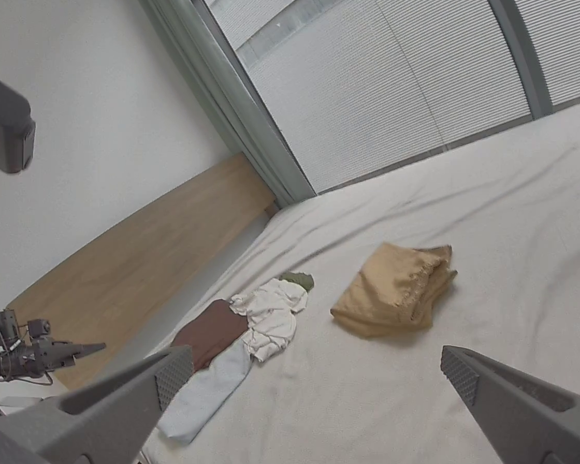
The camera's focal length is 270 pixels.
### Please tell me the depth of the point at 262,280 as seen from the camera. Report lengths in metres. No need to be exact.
1.00 m

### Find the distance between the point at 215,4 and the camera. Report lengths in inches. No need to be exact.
54 in

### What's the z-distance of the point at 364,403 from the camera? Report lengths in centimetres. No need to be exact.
40 cm

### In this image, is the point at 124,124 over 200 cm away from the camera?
no

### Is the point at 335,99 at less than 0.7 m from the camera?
no

